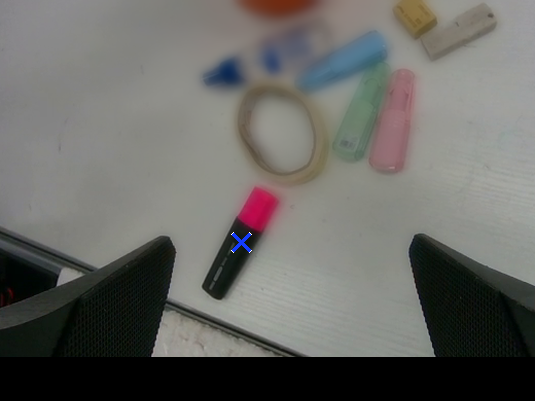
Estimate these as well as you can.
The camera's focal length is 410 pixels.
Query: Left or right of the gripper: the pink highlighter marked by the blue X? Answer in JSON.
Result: {"result": "left"}
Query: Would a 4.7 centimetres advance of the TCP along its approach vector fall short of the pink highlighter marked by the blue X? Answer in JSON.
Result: {"result": true}
